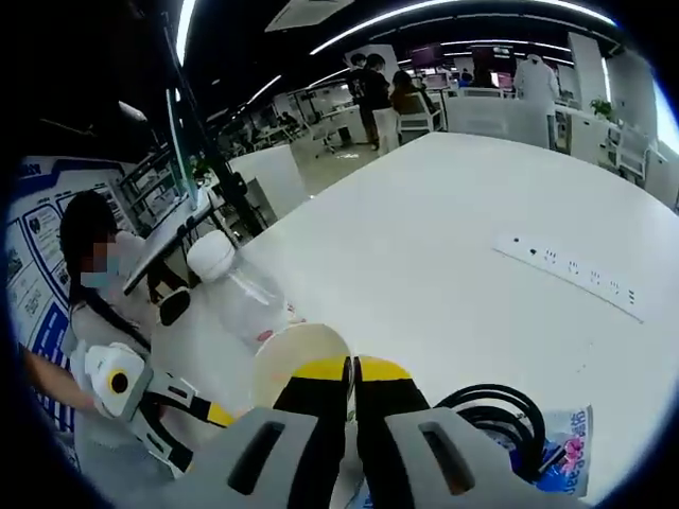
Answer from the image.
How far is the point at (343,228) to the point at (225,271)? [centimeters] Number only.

30.3

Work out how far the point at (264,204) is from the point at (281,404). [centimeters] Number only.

193.9

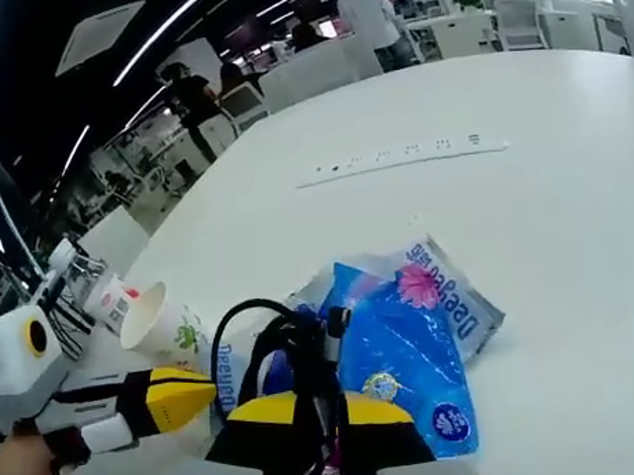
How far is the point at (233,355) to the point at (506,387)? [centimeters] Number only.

20.7

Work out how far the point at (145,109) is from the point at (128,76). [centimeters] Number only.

72.2

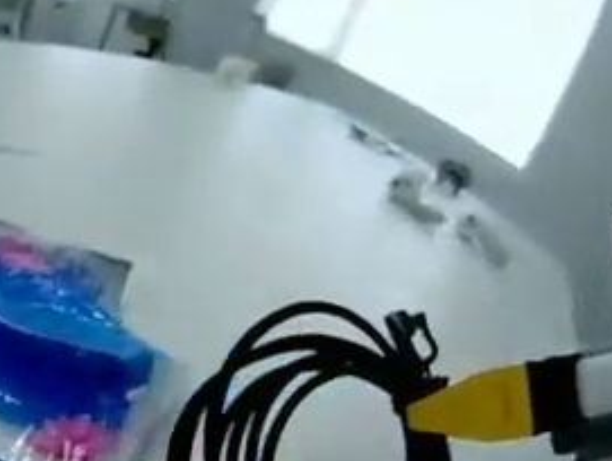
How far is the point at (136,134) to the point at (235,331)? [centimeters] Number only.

36.0

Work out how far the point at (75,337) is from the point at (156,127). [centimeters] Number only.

50.3

